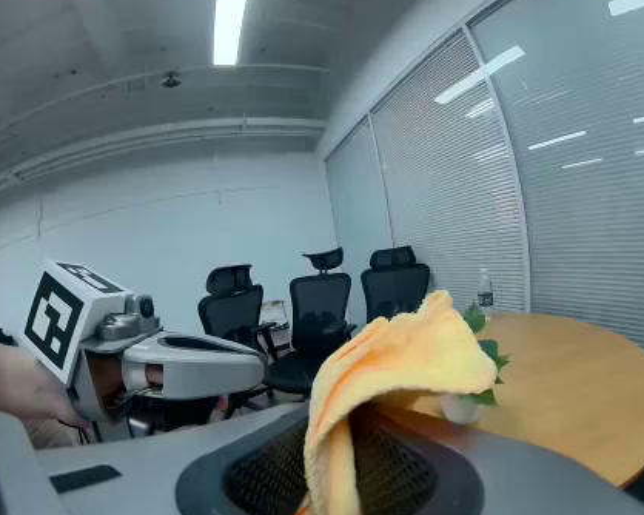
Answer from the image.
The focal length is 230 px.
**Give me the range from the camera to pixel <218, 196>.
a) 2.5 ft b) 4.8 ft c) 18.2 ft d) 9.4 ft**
d

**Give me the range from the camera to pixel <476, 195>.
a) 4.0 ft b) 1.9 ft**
a

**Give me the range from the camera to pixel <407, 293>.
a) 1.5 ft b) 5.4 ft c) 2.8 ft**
b

